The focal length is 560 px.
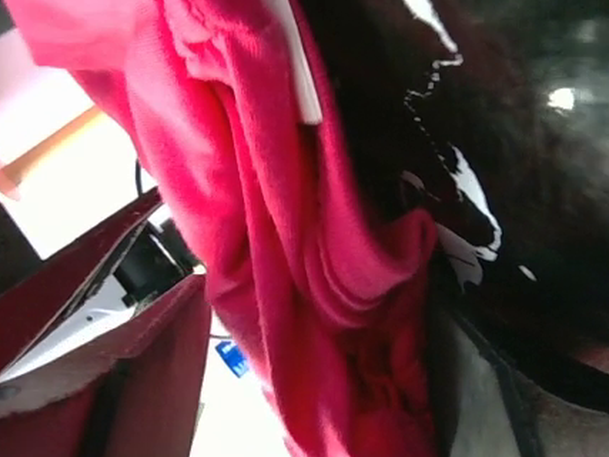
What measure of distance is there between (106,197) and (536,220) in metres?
0.869

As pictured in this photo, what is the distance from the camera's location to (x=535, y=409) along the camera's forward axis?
6.5 cm

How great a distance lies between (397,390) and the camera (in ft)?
0.378

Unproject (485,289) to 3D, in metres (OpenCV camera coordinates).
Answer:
(0.038, 0.013, 0.118)

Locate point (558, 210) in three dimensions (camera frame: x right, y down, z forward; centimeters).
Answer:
(3.4, -0.2, 7.4)

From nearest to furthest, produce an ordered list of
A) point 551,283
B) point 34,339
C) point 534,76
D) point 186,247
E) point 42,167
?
point 534,76 < point 551,283 < point 34,339 < point 186,247 < point 42,167

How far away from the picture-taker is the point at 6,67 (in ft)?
2.355

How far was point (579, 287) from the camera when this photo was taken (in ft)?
0.274

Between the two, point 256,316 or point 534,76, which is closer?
point 534,76

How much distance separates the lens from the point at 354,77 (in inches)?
3.93

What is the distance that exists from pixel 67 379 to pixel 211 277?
46 mm

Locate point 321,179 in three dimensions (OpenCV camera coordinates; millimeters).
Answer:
(3, -9, 97)

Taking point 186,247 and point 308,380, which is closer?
point 308,380

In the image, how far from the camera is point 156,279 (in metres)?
0.582

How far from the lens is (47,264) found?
7.96 inches

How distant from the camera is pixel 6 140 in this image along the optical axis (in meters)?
0.771

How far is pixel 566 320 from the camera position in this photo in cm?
9.5

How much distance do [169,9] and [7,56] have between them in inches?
29.09

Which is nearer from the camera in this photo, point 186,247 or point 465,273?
point 465,273

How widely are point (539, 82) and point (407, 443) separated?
7.7 centimetres

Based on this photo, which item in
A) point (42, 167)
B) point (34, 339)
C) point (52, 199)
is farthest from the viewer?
point (52, 199)

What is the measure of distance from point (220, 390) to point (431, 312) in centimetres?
94.2

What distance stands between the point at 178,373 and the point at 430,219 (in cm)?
5.8
